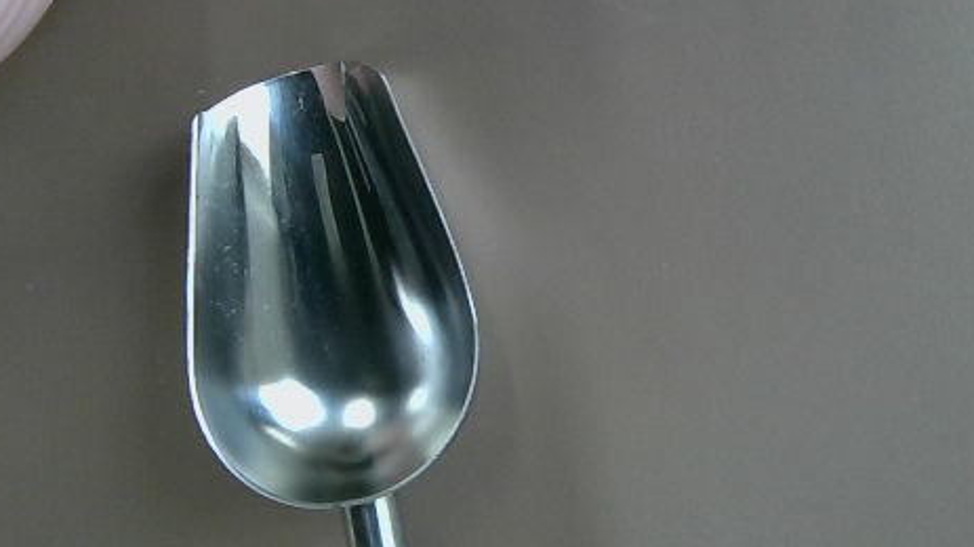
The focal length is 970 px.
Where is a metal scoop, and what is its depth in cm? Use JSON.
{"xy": [329, 301], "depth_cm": 32.4}
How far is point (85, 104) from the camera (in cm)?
35.6
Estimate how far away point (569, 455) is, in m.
0.34
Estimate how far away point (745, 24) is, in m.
0.33
